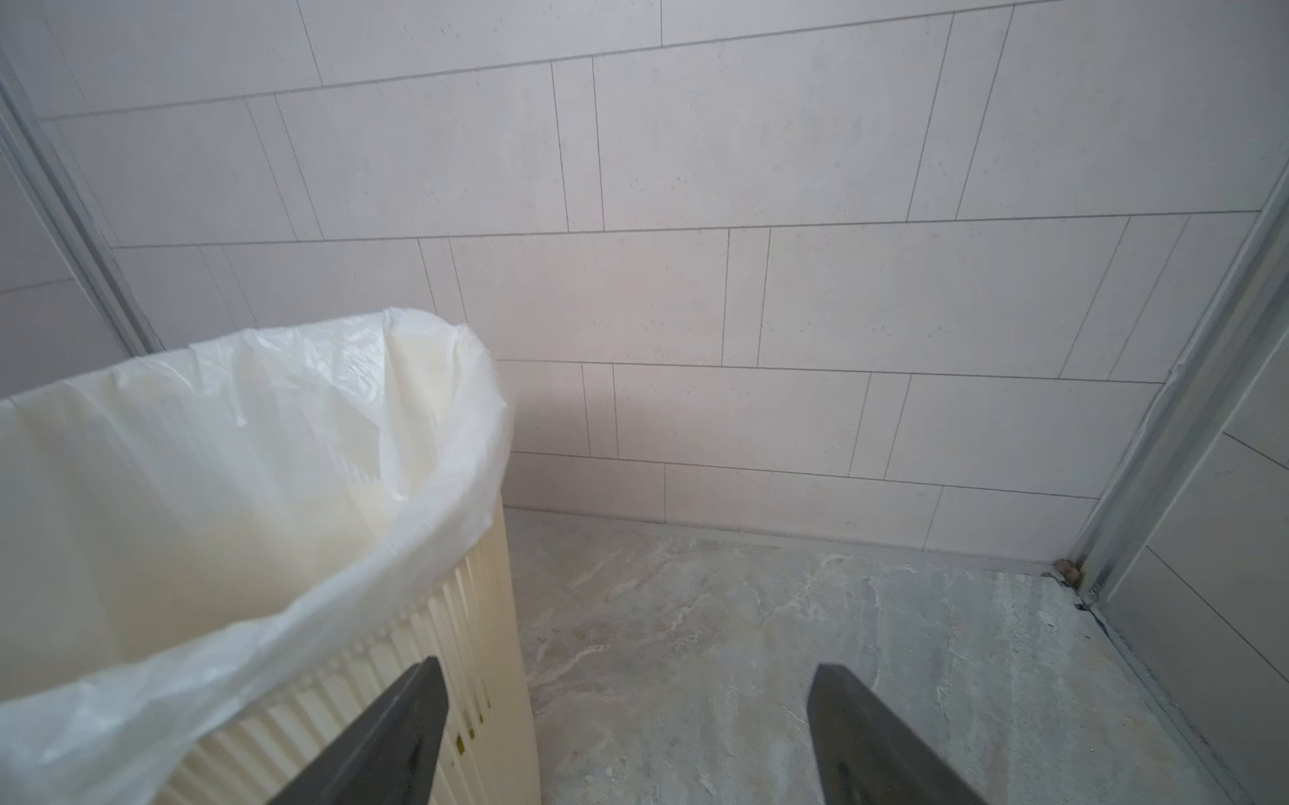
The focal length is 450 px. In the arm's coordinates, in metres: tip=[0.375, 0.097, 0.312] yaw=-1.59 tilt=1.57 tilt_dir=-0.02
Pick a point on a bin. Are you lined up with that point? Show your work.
Bin: at (252, 526)
Spot straight below the gripper: below the picture
Gap right in the picture ≈ -0.264 m
Gap up in the picture ≈ 0.181 m
Picture right, in the arm's axes = (cos(yaw), sin(yaw)) = (cos(-1.59), sin(-1.59)) = (-0.019, -1.000)
Picture up, in the arm's axes = (-sin(yaw), cos(yaw)) = (1.000, -0.019)
Move = gap right × picture right + gap up × picture up = -0.264 × (-0.019, -1.000) + 0.181 × (1.000, -0.019) = (0.186, 0.261) m
New position = tip + move = (0.375, 0.097) + (0.186, 0.261) = (0.561, 0.358) m
Length of the move = √(0.186² + 0.261²) = 0.320 m
Lined up (within 0.02 m)? 0.320 ≥ 0.02, so no
